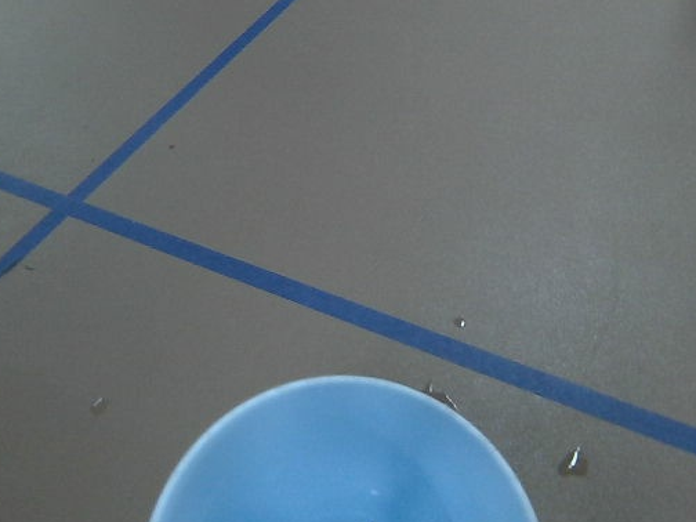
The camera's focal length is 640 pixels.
From the camera, how far is point (307, 340)?
A. 37.0 cm
B. 24.6 cm

B

which one closer to camera, point (308, 32) or point (144, 300)?
A. point (144, 300)
B. point (308, 32)

A

Please determine how far apart point (308, 32) and point (290, 189) are.
A. 24.1 cm
B. 42.2 cm
C. 13.8 cm
D. 73.9 cm

C

Give an estimate of the distance between point (144, 300) and point (646, 148).
A. 24.3 cm
B. 35.9 cm

A

Which one's nearer, point (7, 15) or point (290, 189)?
A. point (7, 15)
B. point (290, 189)

B

depth from camera for point (646, 148)
A. 53.3 cm
B. 31.3 cm

B

If I'm looking through this camera, how far away is point (511, 376)?
A. 7.7 cm
B. 23.4 cm
C. 16.2 cm
D. 11.2 cm

B

